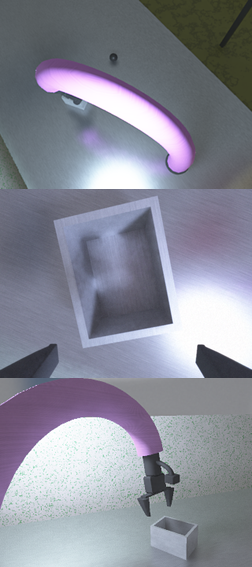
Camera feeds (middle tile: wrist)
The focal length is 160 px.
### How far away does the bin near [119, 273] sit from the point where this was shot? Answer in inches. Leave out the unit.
7.8

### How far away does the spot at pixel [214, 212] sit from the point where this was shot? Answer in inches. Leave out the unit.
7.5

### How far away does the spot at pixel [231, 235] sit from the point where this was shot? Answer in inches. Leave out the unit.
7.5

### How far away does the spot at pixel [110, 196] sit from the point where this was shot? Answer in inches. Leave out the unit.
7.7

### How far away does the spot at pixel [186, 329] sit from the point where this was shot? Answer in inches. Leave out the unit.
7.9

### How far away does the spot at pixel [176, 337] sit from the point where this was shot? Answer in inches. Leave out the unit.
8.0

